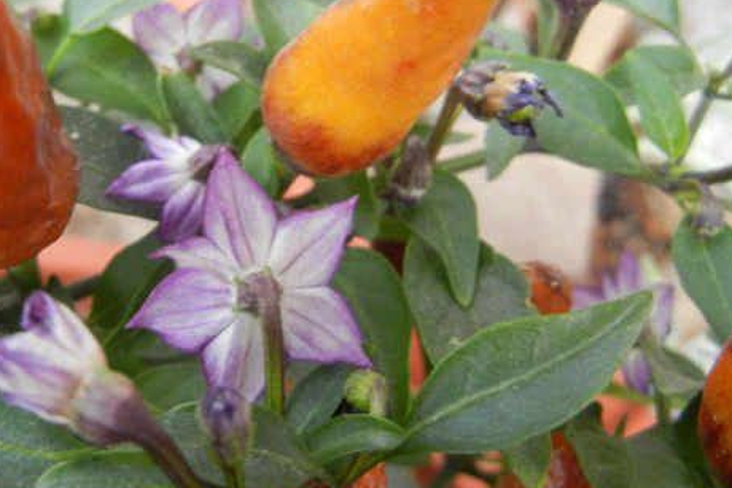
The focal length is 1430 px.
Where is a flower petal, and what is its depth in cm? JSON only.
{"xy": [237, 215], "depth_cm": 13.6}
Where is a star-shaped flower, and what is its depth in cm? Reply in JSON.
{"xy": [253, 285], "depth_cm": 13.6}
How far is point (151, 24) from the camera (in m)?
0.172
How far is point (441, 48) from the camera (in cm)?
12.6
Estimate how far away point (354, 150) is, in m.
0.134
